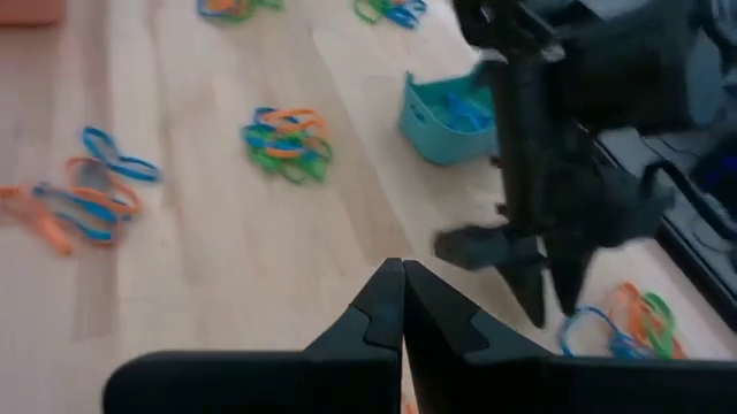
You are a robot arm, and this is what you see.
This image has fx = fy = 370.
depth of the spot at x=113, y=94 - 36.8 cm.
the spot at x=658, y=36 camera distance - 18.8 cm.
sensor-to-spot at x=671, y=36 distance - 18.5 cm.
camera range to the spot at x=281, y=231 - 32.6 cm.
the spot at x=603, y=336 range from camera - 34.0 cm.
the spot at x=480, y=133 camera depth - 37.7 cm.
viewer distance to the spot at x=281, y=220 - 33.2 cm.
